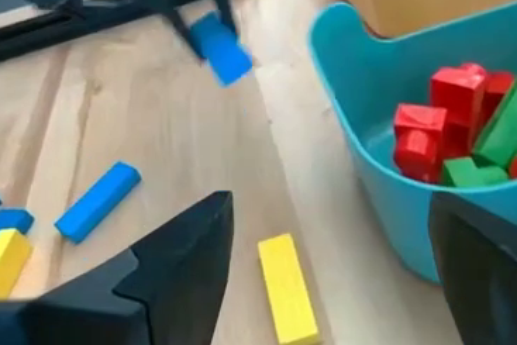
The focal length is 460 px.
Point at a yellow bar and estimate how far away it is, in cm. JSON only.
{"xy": [286, 287], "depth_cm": 28.5}
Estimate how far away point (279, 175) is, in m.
0.372
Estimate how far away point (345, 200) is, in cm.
33.9
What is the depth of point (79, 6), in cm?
63.2
